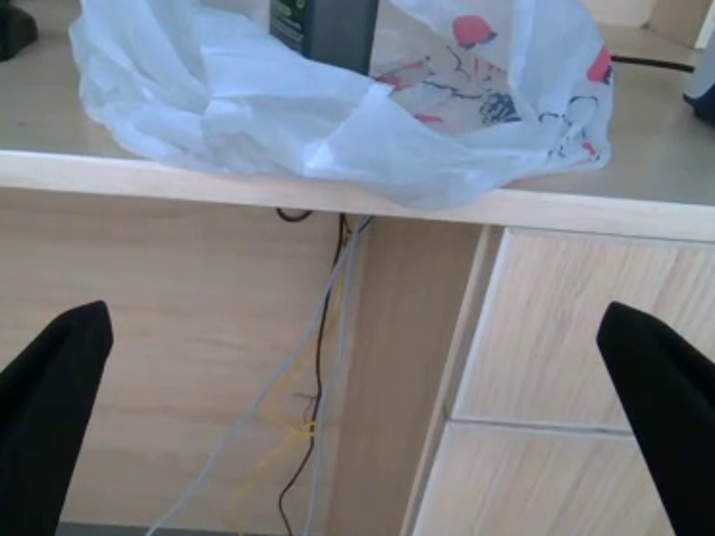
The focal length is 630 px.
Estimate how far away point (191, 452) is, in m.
1.088
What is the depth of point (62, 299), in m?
0.899
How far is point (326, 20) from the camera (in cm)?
28.7
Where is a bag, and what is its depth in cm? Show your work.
Position in the image: (478, 110)
Edge pixels: (81, 98), (611, 98)
Size in the image = 611 − 81 = 530 px
True size ≈ 28.7 cm
Depth = focal length × true size / size in the image = 630 × 28.7 / 530 = 34.1 cm
